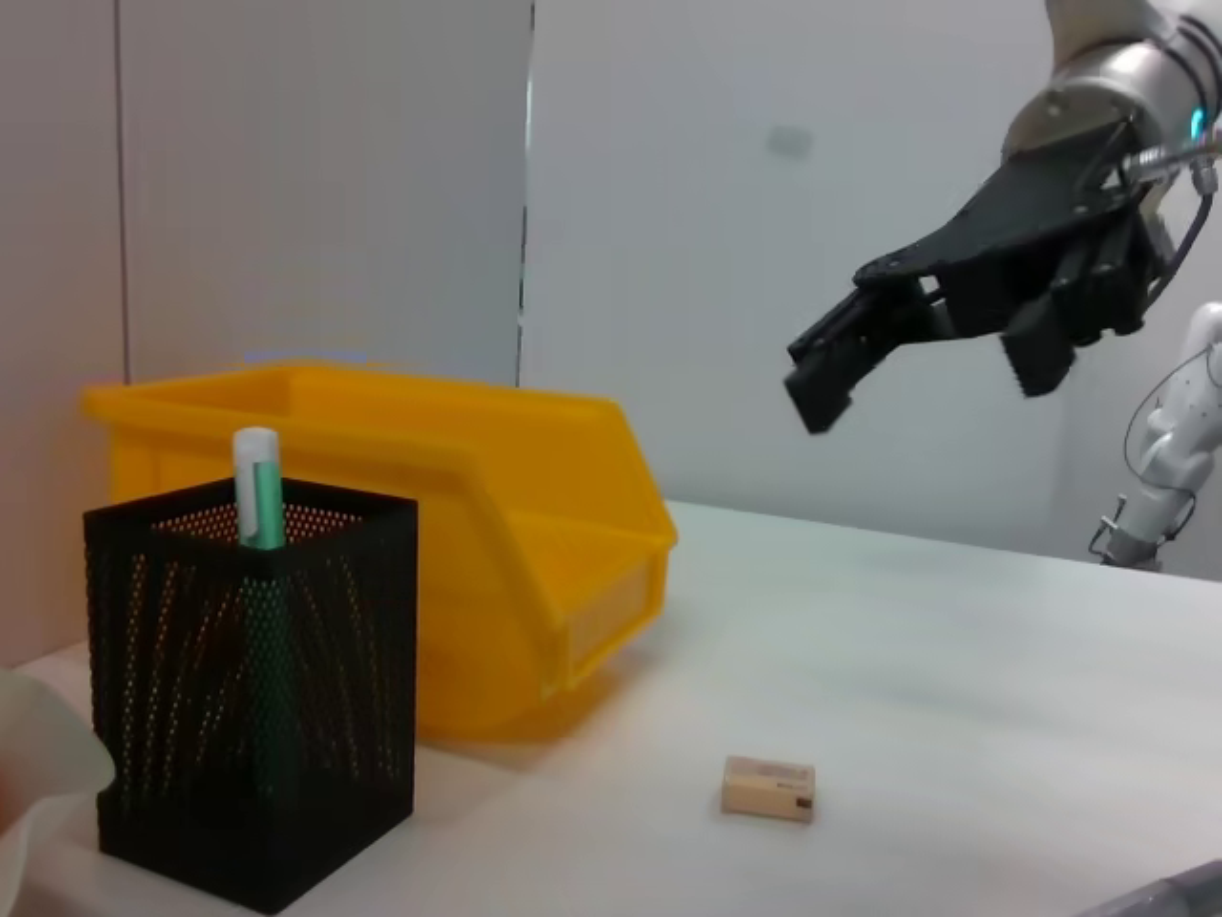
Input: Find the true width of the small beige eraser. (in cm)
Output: 2.0 cm
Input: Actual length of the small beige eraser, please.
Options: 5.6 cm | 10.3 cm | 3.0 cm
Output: 3.0 cm
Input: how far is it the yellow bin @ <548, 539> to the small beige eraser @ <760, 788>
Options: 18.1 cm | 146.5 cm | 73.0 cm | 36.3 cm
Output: 18.1 cm
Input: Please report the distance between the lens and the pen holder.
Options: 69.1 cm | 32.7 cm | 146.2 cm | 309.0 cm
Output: 32.7 cm
